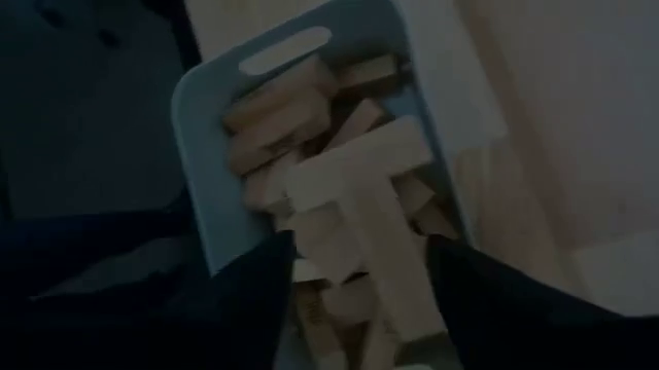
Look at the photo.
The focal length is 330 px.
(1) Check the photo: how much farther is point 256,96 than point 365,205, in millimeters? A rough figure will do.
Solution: approximately 29 mm
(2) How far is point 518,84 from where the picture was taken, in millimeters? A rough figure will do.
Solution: approximately 210 mm
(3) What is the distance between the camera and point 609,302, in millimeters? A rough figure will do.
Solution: approximately 193 mm
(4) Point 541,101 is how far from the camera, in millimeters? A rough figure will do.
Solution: approximately 206 mm
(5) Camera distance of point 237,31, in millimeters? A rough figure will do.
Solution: approximately 278 mm
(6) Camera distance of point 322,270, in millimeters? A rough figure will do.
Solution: approximately 193 mm
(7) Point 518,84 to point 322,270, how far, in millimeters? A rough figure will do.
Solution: approximately 169 mm
